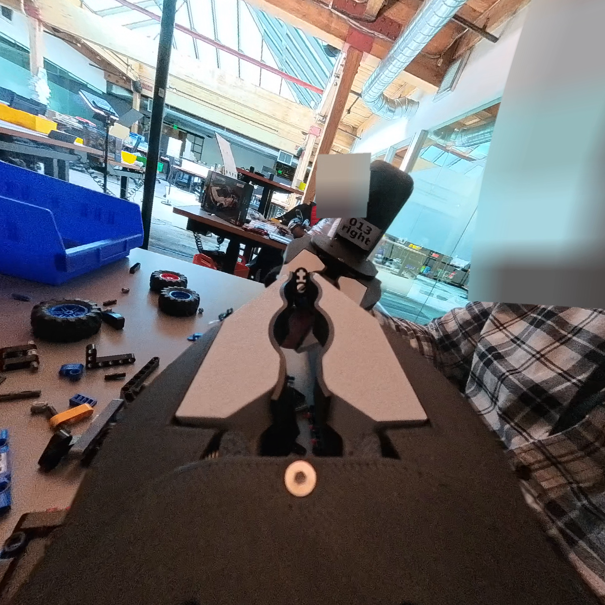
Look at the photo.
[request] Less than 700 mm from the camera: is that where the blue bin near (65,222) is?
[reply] Yes
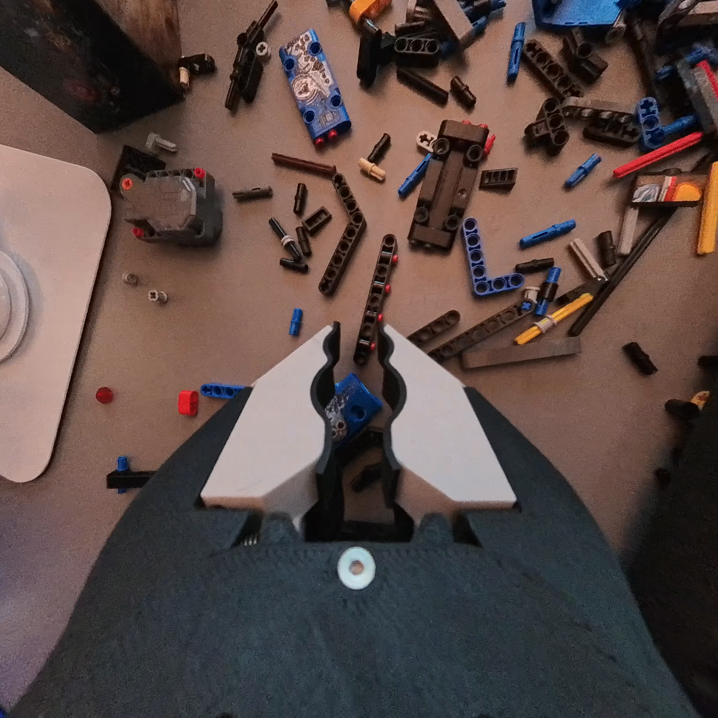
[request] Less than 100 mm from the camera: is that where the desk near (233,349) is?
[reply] No
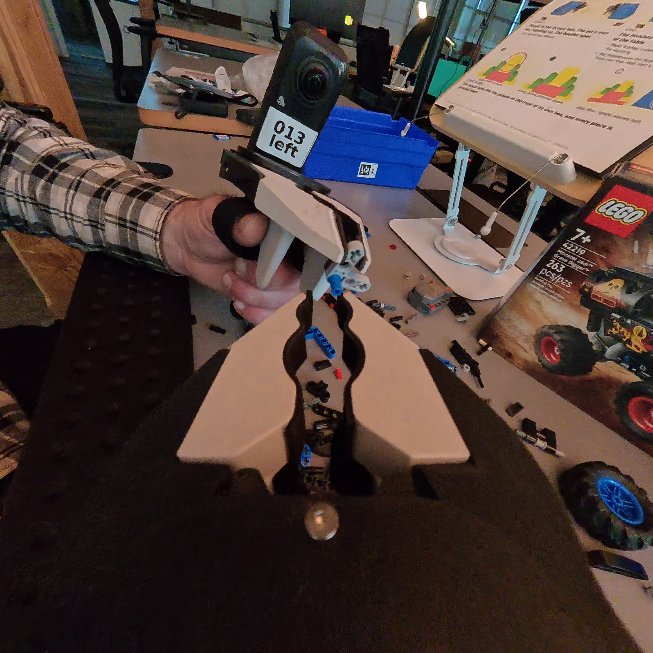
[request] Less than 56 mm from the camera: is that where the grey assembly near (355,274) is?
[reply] No
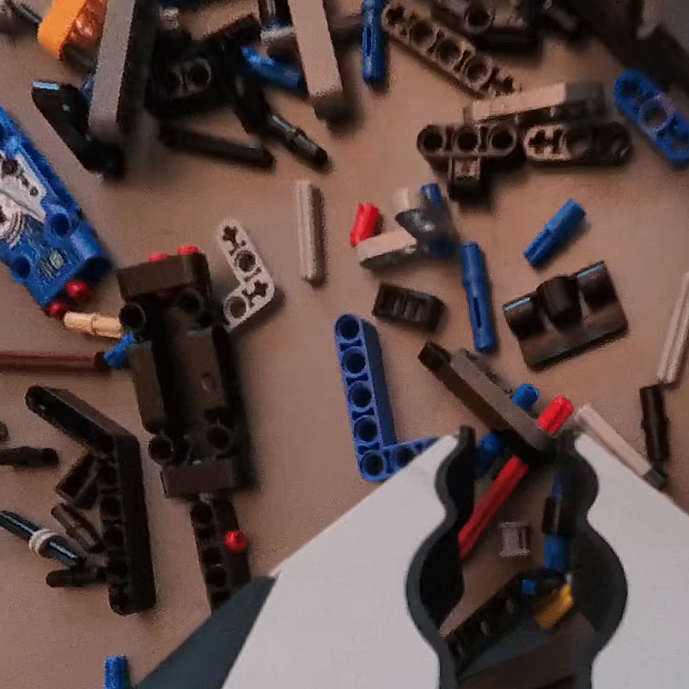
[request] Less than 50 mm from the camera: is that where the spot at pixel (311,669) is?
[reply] No
